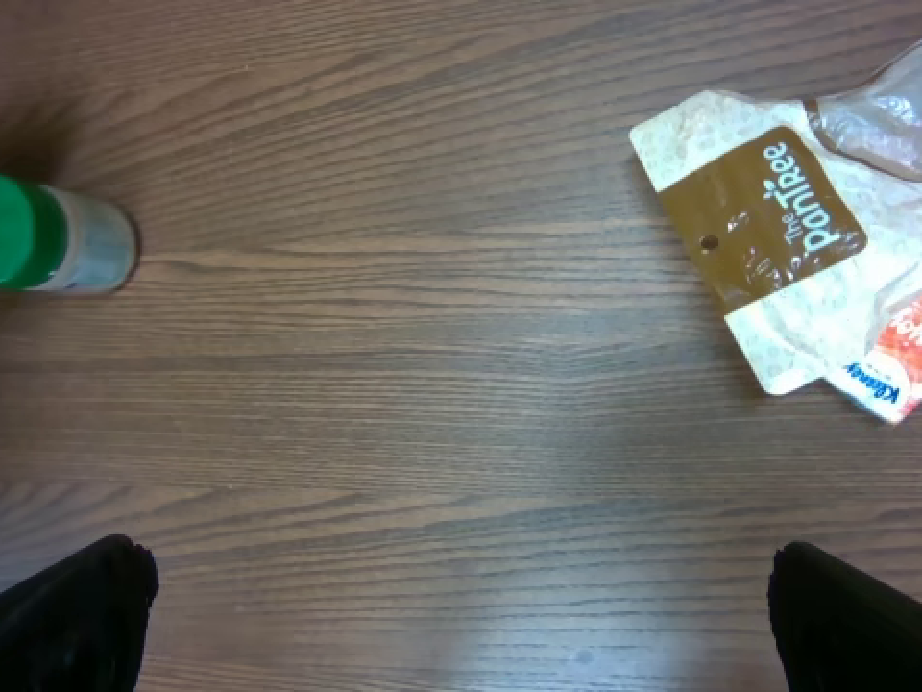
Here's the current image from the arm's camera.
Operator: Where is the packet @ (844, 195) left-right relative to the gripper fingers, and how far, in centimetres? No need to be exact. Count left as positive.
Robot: -16
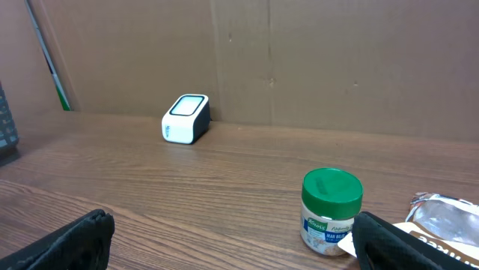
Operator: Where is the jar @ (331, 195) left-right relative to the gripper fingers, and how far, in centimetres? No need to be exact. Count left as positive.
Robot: -10
